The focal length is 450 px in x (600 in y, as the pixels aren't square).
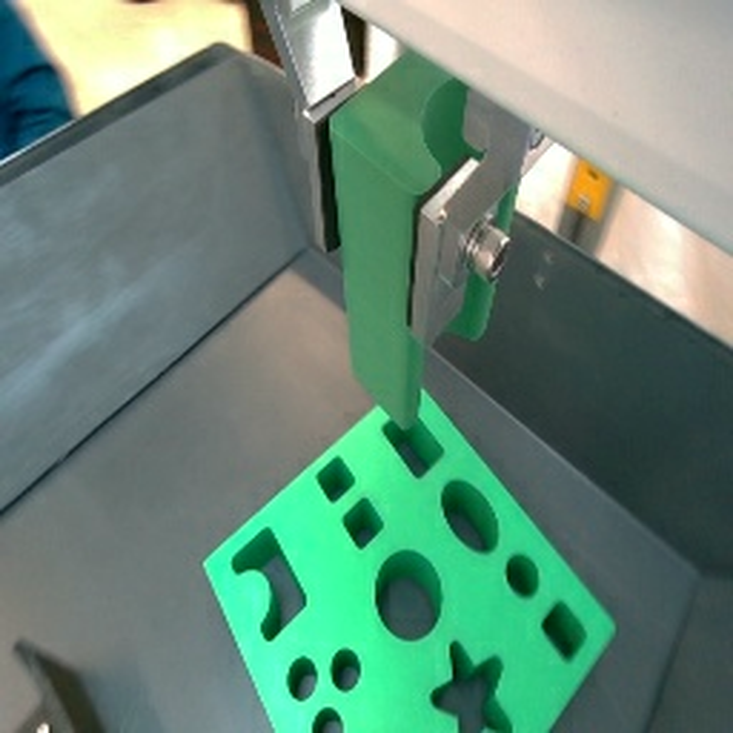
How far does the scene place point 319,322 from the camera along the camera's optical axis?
0.549 meters

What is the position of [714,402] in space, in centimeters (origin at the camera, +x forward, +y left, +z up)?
(33.1, -26.7, -2.0)

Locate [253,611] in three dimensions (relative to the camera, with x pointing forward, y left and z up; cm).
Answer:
(34.4, 8.1, -14.2)

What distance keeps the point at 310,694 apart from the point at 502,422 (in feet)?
0.899

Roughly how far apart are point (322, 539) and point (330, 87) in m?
0.295

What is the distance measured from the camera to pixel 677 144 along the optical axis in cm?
6.0

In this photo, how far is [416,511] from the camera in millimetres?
379

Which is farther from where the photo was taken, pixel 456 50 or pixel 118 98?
pixel 118 98

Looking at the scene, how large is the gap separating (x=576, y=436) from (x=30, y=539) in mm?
533

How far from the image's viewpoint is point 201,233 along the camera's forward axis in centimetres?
53.5

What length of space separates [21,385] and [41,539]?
0.117 metres

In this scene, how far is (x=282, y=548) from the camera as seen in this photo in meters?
0.367

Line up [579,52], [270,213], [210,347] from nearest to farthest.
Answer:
[579,52] < [210,347] < [270,213]

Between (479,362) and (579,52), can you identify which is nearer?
(579,52)

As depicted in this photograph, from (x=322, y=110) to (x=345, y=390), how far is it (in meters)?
0.380

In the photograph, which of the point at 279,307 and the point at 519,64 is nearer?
the point at 519,64

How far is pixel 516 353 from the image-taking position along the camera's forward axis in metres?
0.444

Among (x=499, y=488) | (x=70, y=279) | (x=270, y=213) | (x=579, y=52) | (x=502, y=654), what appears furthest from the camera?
(x=270, y=213)

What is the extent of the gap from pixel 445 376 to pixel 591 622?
23.4 centimetres

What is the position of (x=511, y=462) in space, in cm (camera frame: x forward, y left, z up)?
(45.3, -15.5, -7.4)

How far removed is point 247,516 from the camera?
1.419 ft

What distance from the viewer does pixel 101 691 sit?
1.195 feet

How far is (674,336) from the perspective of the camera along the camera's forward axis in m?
0.333
